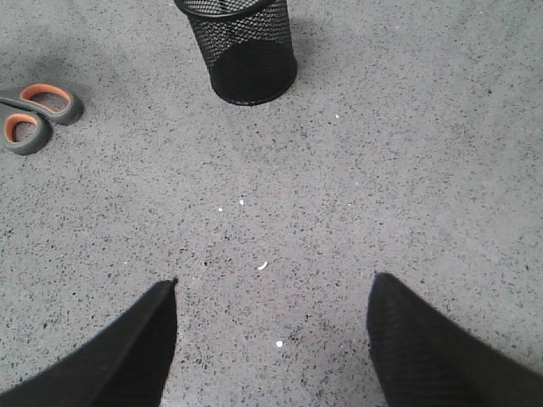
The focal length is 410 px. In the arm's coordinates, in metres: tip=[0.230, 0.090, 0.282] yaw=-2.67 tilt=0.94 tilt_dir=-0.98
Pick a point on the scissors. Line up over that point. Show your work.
Scissors: at (18, 106)
Where the gripper would land: (322, 391)
Gap right in the picture ≈ -0.272 m
Gap up in the picture ≈ 0.266 m
Picture right, in the arm's axes = (cos(yaw), sin(yaw)) = (cos(-2.67), sin(-2.67)) = (-0.891, -0.454)
Picture up, in the arm's axes = (-sin(yaw), cos(yaw)) = (0.454, -0.891)
Move = gap right × picture right + gap up × picture up = -0.272 × (-0.891, -0.454) + 0.266 × (0.454, -0.891) = (0.363, -0.114) m
Target = tip + move = (0.230, 0.090) + (0.363, -0.114) = (0.593, -0.024) m
Distance to move = √(0.363² + (-0.114)²) = 0.380 m
Lined up before moving (within 0.02 m)? 0.380 ≥ 0.02, so no
